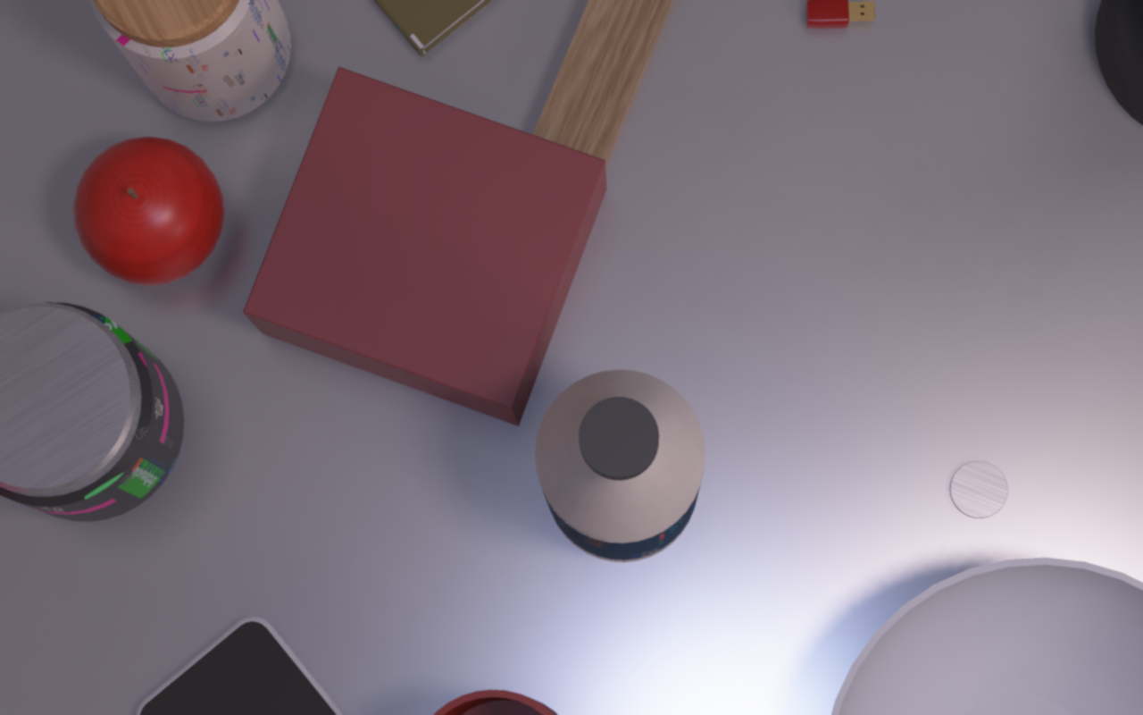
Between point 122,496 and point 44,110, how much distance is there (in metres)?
0.193

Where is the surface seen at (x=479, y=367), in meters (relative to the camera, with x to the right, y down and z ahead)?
(-0.039, 0.004, 1.041)

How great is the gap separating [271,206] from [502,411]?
0.495ft

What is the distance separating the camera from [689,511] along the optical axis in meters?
1.013

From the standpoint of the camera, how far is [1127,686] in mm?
1054

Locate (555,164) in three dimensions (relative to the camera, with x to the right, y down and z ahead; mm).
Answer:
(-7, -83, 1054)

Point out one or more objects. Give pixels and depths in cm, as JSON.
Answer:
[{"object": "bottle", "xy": [621, 464], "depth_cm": 90.7}, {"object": "plug", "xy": [838, 13], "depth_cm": 110.9}]

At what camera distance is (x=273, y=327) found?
3.482ft

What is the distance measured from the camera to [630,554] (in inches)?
40.98

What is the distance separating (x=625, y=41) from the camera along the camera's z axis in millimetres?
1101

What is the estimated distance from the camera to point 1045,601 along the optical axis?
1.042m

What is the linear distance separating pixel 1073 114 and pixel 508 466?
0.987 ft

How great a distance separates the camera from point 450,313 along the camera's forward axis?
41.15 inches

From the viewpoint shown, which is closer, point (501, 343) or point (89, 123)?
point (501, 343)

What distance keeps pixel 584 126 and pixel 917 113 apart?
152mm

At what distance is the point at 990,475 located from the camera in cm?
108.4

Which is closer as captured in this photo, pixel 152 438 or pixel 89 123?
pixel 152 438
